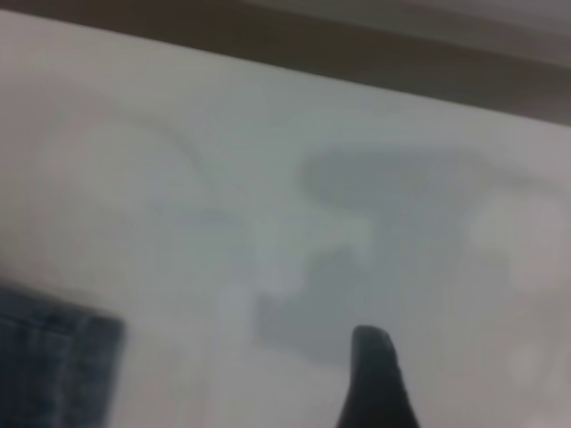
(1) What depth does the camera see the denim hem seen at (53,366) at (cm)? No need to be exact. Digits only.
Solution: 29
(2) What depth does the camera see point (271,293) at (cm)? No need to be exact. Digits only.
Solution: 30
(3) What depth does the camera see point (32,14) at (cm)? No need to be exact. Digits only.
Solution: 30
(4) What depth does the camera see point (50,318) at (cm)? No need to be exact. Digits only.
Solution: 29
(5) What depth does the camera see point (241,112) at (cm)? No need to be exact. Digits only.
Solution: 30
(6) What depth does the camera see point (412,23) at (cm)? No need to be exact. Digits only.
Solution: 33
